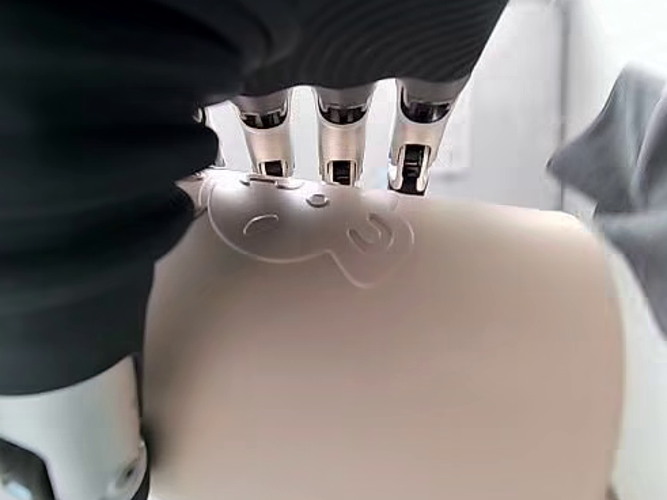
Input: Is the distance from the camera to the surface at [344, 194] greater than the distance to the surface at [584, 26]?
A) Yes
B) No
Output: B) No
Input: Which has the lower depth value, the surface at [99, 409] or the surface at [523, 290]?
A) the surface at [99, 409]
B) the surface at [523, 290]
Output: A) the surface at [99, 409]
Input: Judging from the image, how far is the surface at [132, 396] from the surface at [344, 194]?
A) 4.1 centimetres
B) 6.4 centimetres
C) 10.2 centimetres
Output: B) 6.4 centimetres
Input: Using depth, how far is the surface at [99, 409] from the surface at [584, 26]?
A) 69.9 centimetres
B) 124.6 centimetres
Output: A) 69.9 centimetres
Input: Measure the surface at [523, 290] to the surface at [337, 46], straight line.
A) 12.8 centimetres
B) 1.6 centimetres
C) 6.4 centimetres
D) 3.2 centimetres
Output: C) 6.4 centimetres
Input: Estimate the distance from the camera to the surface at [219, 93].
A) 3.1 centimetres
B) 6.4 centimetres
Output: B) 6.4 centimetres
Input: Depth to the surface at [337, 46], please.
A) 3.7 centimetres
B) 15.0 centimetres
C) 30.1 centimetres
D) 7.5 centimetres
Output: D) 7.5 centimetres
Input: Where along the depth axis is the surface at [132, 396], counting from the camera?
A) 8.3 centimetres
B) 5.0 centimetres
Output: A) 8.3 centimetres
